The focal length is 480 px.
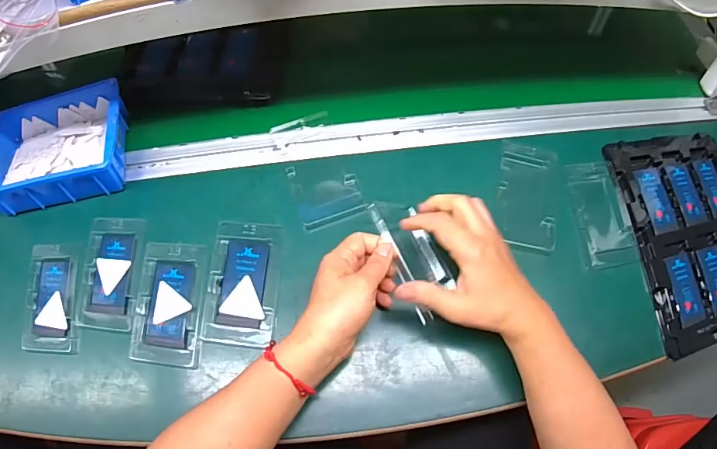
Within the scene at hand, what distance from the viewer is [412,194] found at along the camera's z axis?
508 mm

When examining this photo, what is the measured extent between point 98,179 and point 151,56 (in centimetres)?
19.8

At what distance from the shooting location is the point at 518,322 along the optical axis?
38.1 cm

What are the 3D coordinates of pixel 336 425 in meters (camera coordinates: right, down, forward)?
(-0.018, 0.183, 0.408)

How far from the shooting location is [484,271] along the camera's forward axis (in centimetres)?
38.7

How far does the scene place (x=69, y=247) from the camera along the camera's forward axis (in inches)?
18.46

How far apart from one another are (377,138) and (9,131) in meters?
0.48

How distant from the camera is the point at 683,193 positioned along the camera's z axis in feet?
1.66

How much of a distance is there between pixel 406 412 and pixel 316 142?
306 mm

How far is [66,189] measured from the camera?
465 millimetres

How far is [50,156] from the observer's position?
1.584 ft

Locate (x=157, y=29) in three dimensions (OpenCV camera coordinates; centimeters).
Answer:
(-17.5, -16.9, 36.5)

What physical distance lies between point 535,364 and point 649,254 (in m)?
0.22

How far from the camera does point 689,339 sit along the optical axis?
432 millimetres

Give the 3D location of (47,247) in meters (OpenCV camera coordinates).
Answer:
(-0.357, 0.033, 0.466)

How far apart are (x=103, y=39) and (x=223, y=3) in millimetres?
119

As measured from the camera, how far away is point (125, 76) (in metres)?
0.56

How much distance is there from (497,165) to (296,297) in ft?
0.86
